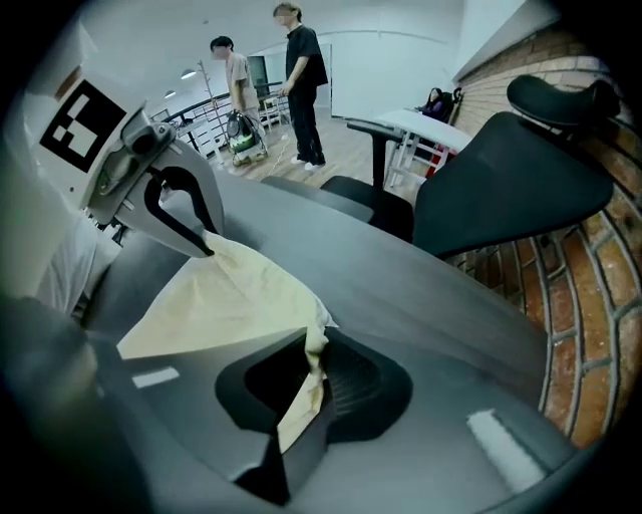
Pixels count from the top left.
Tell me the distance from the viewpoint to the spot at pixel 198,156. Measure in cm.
Around 10.6cm.
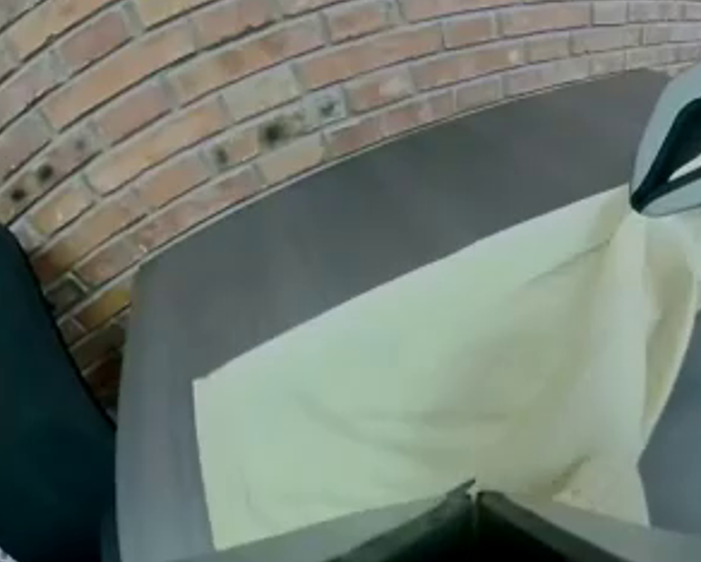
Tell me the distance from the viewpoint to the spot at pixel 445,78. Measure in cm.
Around 60.7cm.
